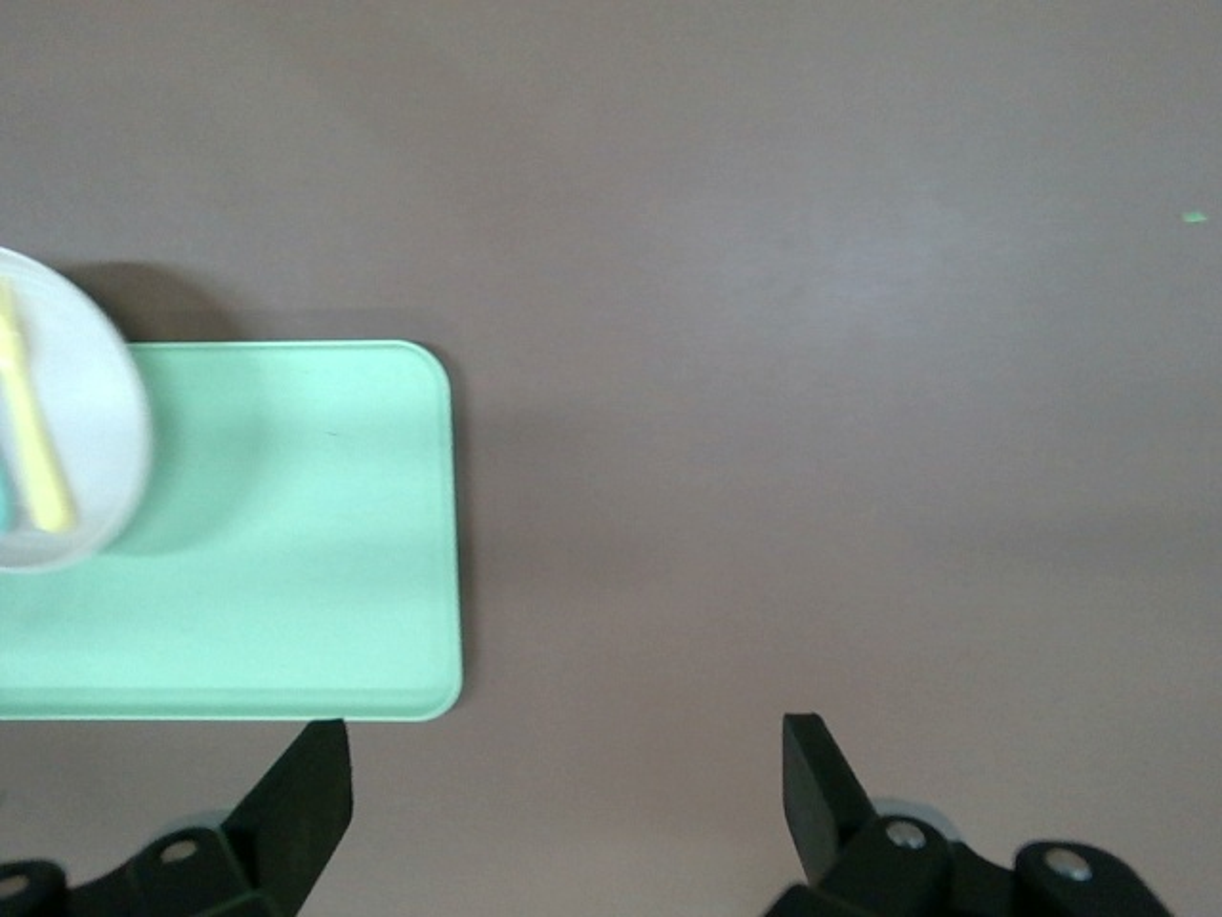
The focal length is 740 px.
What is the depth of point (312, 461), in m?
0.50
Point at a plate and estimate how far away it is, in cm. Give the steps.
Pixel: (88, 440)
Endpoints: (76, 287), (76, 562)
Size in the image = 562 - 287 = 275 px
Real size ~ 18.4 cm
Distance = focal length * real size / size in the image = 740 * 18.4 / 275 = 49.5 cm
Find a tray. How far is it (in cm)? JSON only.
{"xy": [287, 554], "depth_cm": 51.0}
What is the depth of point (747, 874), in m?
0.55
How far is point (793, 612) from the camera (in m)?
0.51
